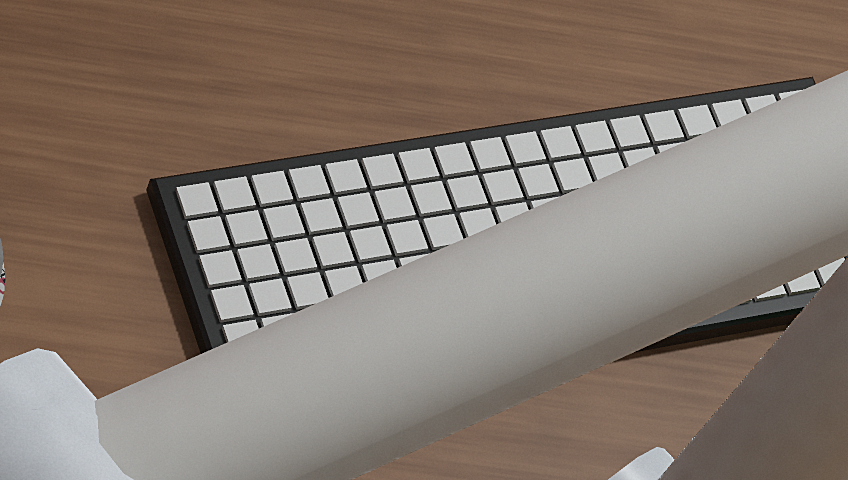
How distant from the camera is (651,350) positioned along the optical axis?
1680 millimetres

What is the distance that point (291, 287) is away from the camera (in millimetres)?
1628

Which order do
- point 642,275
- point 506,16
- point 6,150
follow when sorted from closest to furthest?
point 642,275 < point 6,150 < point 506,16

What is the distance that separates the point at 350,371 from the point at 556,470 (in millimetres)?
522

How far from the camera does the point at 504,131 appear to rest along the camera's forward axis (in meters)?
1.709

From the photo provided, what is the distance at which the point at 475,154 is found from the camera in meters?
1.693

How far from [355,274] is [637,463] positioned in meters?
0.277

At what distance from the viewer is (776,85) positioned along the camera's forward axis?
5.794 feet

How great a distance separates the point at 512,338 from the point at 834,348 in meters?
0.209

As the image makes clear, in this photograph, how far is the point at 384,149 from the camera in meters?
1.685

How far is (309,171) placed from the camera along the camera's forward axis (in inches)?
65.52

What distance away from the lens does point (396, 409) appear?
3.698ft

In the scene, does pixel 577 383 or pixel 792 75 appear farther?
pixel 792 75

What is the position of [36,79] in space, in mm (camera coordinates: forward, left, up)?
(1673, 186, 77)

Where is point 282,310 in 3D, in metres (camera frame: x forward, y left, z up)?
(1.622, 0.066, -0.033)

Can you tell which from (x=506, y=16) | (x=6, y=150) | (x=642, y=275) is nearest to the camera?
(x=642, y=275)

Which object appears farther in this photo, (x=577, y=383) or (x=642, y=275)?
(x=577, y=383)

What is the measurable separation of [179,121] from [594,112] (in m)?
0.208

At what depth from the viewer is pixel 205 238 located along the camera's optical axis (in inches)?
64.17

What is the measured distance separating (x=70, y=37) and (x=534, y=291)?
0.603 metres

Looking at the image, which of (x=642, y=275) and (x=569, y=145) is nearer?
(x=642, y=275)

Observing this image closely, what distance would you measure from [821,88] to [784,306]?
0.520 meters

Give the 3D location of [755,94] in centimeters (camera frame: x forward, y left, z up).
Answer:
(176.0, -16.8, 7.4)
